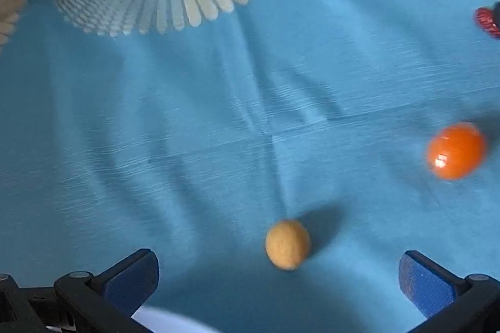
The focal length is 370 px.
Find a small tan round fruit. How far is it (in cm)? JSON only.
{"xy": [286, 244], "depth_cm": 20.2}
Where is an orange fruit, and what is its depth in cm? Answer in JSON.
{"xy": [456, 150], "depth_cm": 21.0}
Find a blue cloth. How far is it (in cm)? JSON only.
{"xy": [142, 141], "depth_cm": 23.8}
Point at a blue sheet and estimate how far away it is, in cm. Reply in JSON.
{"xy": [93, 141], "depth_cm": 23.8}
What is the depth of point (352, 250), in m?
0.213
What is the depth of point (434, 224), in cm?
21.7
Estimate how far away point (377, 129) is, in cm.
24.0
